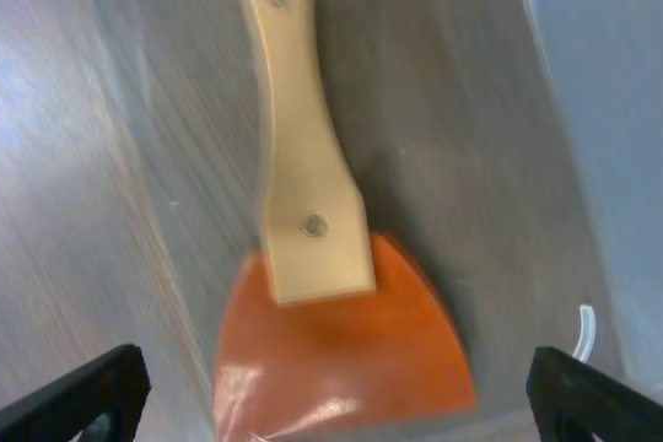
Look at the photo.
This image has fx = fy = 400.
Q: How far are the gripper fingertips from the tan tool handle? Roughly is fine.
A: about 5 centimeters
